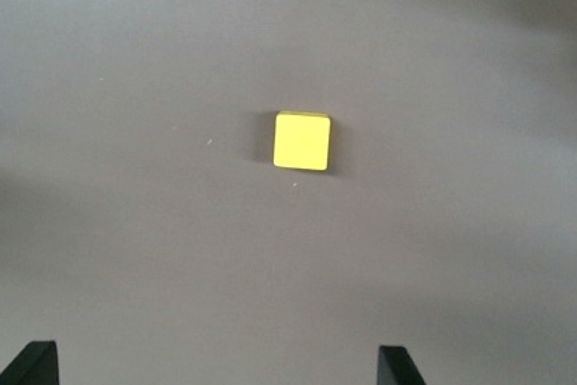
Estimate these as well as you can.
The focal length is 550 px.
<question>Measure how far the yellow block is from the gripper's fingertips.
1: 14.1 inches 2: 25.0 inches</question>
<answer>1</answer>
